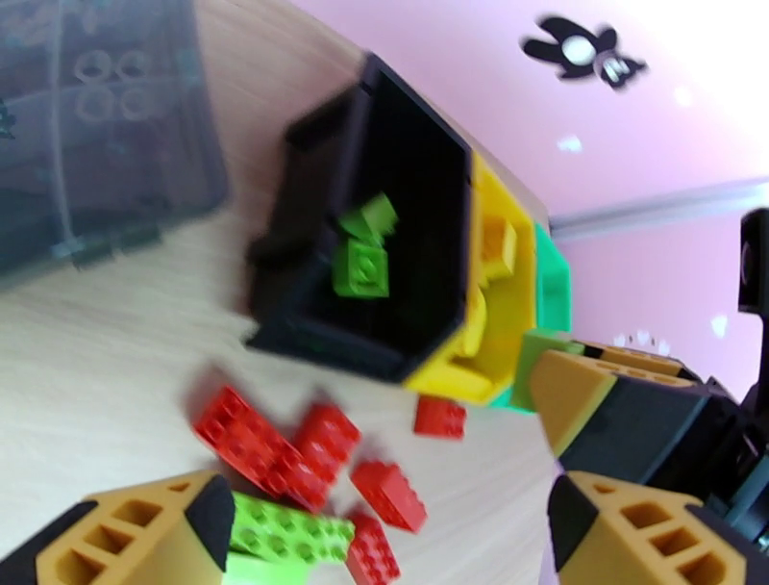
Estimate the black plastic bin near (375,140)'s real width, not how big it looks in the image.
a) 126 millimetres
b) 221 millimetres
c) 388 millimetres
a
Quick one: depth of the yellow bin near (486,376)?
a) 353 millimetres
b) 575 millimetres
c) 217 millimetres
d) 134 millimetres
a
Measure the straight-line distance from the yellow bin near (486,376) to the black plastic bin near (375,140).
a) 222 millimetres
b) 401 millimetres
a
